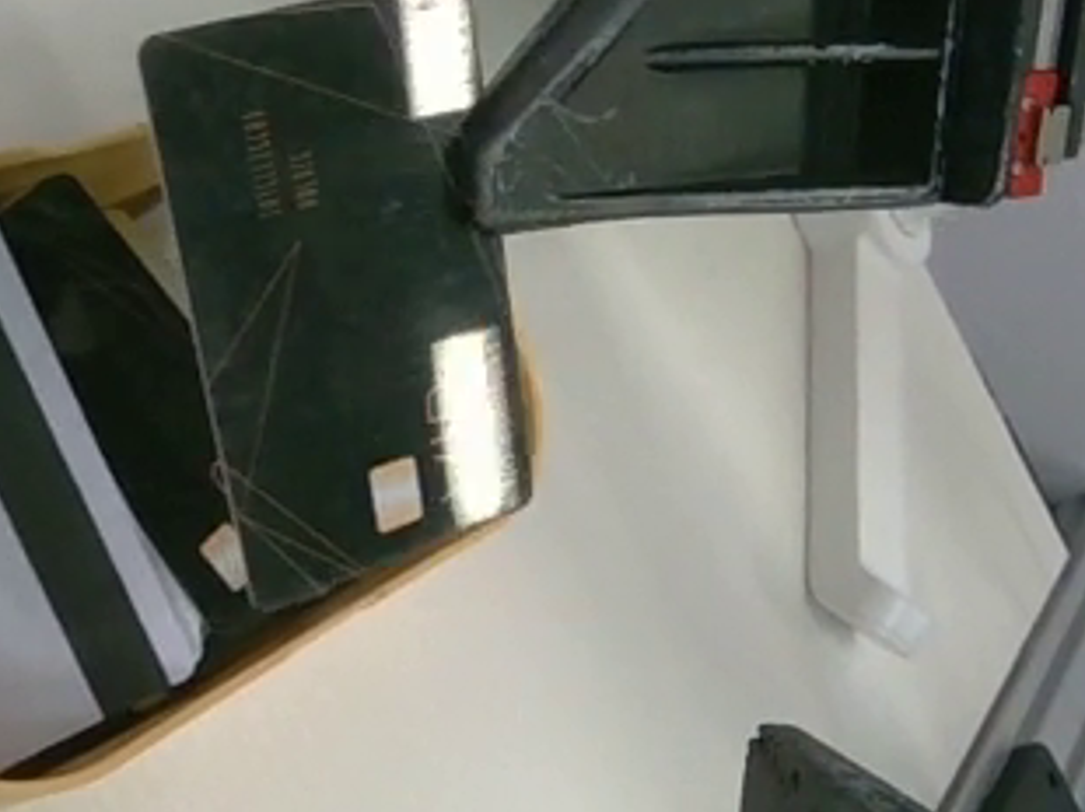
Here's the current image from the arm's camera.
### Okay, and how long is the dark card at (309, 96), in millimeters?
81

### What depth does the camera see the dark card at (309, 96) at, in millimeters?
212

